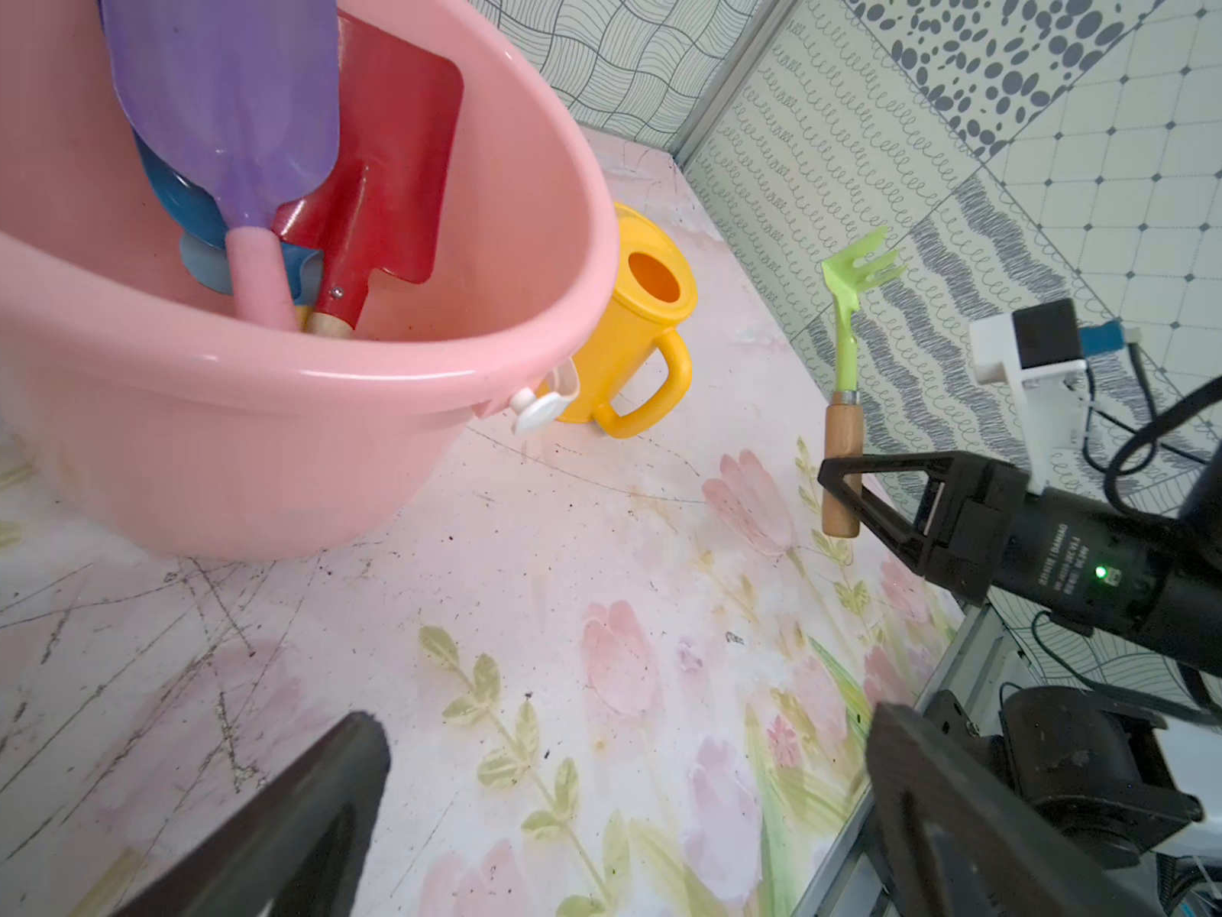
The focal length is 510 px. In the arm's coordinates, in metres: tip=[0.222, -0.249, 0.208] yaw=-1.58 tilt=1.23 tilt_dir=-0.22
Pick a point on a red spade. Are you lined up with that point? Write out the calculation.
Red spade: at (370, 218)
Going straight down, the gripper lands at: (397, 836)
Offset right in the image ≈ -0.095 m
Offset up in the image ≈ 0.199 m
Image right, in the arm's axes = (cos(yaw), sin(yaw)) = (cos(-1.58), sin(-1.58)) = (-0.009, -1.000)
Image up, in the arm's axes = (-sin(yaw), cos(yaw)) = (1.000, -0.009)
Move = offset right × image right + offset up × image up = -0.095 × (-0.009, -1.000) + 0.199 × (1.000, -0.009) = (0.200, 0.093) m
Goal = tip + move = (0.222, -0.249) + (0.200, 0.093) = (0.422, -0.156) m
Length of the move = √(0.200² + 0.093²) = 0.221 m
Lined up (within 0.02 m)? 0.221 ≥ 0.02, so no
